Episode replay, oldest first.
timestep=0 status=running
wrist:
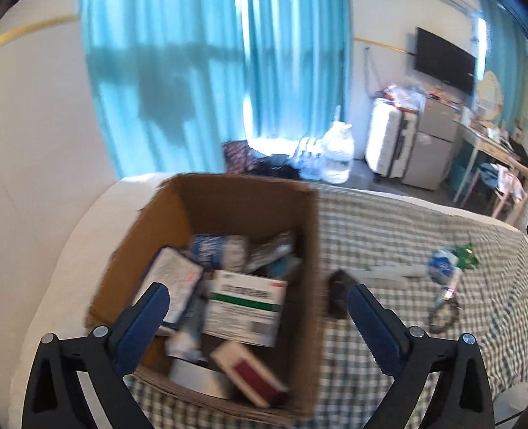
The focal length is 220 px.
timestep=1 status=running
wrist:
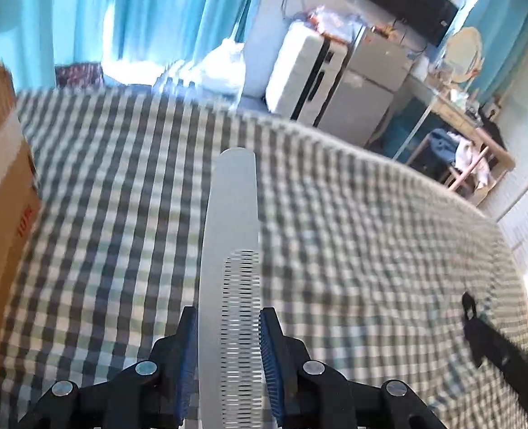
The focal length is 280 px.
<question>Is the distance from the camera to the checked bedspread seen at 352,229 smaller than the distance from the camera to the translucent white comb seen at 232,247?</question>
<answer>no</answer>
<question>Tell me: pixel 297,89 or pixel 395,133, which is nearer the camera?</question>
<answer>pixel 297,89</answer>
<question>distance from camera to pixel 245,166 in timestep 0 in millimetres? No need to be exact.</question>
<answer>1604 mm</answer>
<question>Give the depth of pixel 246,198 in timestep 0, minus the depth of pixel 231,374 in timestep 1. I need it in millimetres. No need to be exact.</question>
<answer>218 mm</answer>
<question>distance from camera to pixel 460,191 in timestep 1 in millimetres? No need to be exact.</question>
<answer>1437 mm</answer>
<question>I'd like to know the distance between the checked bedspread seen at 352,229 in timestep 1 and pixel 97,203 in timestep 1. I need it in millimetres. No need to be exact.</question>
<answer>265 mm</answer>
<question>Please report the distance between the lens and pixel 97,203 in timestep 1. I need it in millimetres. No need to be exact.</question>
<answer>216 mm</answer>
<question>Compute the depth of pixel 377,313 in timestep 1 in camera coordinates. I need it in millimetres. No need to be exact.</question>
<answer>249 mm</answer>
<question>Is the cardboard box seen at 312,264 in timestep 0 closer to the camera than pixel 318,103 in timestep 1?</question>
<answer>yes</answer>
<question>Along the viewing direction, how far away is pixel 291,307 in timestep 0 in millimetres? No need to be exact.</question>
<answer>291 mm</answer>
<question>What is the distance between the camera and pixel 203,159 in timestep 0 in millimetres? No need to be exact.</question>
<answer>1216 mm</answer>
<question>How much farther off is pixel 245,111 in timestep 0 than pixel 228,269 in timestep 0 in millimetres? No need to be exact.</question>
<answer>1571 mm</answer>
